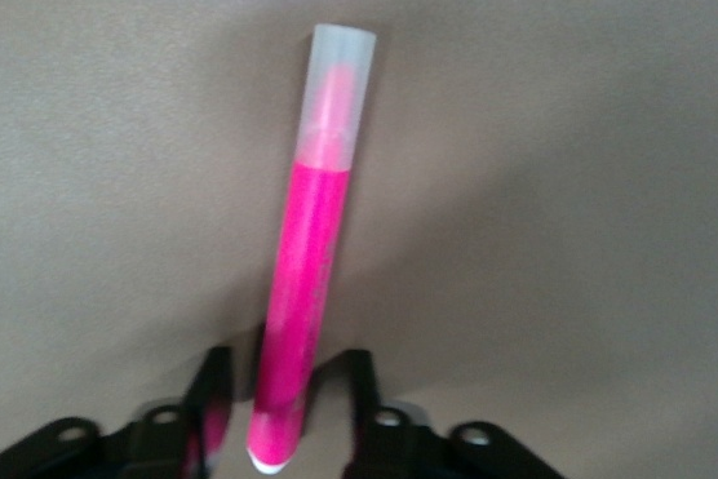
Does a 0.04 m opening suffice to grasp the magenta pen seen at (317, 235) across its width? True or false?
true
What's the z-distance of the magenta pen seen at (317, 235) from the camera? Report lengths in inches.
5.3 in
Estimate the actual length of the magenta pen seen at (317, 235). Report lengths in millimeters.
131 mm
